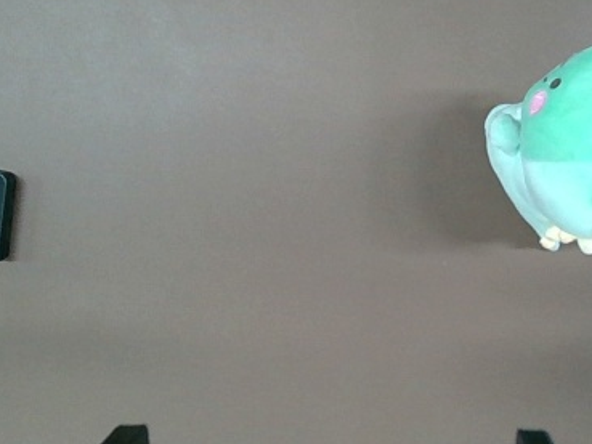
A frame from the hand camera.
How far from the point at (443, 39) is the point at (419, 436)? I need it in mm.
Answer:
370
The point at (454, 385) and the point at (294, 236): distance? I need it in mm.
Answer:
205
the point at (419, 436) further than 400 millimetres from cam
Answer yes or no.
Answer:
Yes.
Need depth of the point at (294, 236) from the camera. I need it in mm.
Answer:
581
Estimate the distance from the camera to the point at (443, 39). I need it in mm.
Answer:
534
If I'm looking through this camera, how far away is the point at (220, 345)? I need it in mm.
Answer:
608
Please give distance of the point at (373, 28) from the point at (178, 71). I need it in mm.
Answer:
181
